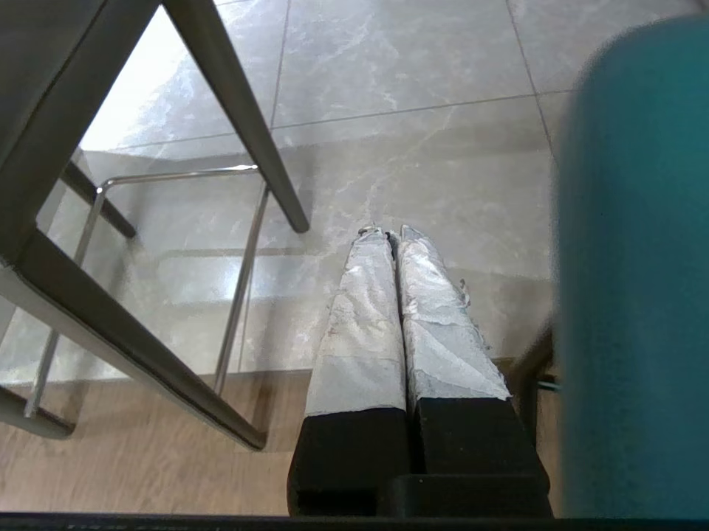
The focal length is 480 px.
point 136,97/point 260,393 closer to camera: point 260,393
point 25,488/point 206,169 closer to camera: point 25,488
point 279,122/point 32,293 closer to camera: point 32,293
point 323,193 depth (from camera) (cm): 101.7
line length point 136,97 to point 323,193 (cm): 64.7
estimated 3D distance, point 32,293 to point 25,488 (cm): 61.7
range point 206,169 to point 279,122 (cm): 20.8
